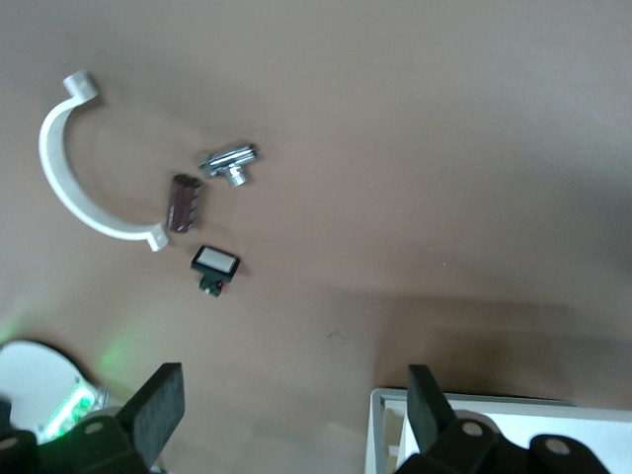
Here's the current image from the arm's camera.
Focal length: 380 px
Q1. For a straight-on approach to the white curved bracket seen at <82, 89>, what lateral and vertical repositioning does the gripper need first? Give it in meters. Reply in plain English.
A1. Move the gripper 0.223 m to the left and 0.192 m up.

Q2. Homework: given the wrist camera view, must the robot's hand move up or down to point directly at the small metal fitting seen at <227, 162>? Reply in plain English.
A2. The answer is up.

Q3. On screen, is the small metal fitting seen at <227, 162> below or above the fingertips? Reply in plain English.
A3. The small metal fitting seen at <227, 162> appears above the fingertips in the frame.

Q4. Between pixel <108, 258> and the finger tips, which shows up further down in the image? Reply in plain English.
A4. In the image, the finger tips appear further down.

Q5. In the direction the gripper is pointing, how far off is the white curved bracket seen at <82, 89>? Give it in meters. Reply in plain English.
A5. 0.225 m along the approach axis.

